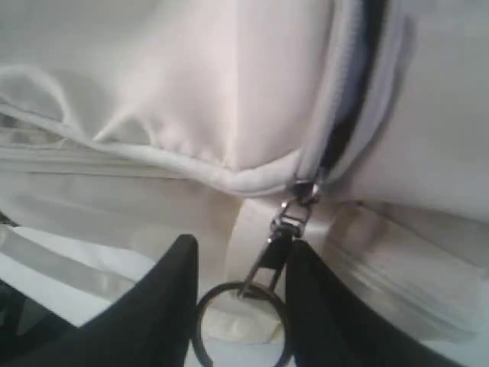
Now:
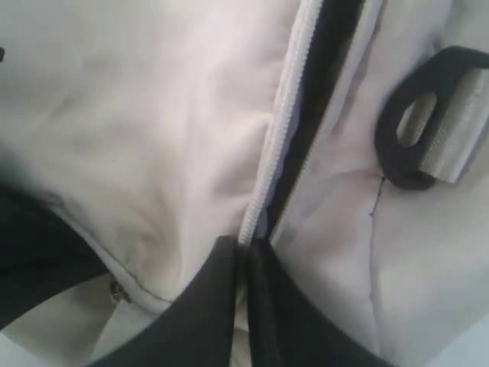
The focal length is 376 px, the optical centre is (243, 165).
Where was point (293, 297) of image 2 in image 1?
on the gripper
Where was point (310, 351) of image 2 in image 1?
on the gripper
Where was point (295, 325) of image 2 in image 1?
on the gripper
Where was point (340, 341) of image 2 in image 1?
on the gripper
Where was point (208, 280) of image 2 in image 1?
on the gripper
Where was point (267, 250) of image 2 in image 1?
on the gripper
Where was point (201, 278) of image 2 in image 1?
on the gripper
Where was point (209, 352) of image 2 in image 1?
on the gripper
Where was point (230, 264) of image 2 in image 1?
on the gripper
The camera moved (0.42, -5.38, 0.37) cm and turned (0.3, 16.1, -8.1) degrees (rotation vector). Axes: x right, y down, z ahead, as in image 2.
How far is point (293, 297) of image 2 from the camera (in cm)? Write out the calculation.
Match in image 1: it moves with the camera, so can't triangulate
Depth ≈ 8.3 cm
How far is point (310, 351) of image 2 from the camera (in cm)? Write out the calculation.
Match in image 1: it moves with the camera, so can't triangulate
Depth ≈ 6.3 cm
